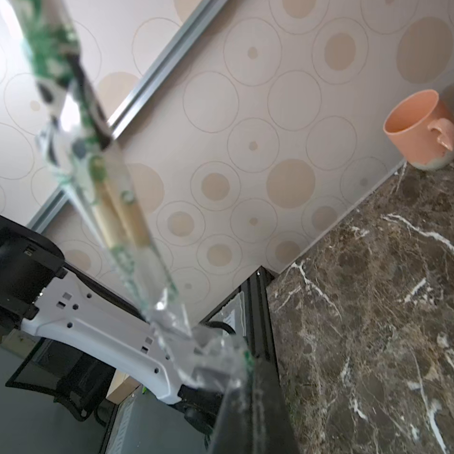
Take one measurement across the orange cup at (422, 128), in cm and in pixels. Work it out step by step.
True size ≈ 12.1 cm
Opposite edges: (403, 100), (447, 164)
Apparent size = √((447 − 403)² + (164 − 100)²) = 78 px
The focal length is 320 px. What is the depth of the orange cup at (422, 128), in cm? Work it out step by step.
Depth = focal length × true size ÷ apparent size = 320 × 12.1 ÷ 78 = 49.6 cm
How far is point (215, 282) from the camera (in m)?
0.761
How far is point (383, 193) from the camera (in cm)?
58.0
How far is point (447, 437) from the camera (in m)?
0.298
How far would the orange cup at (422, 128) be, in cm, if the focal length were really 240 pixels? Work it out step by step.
Depth = focal length × true size ÷ apparent size = 240 × 12.1 ÷ 78 = 37.2 cm
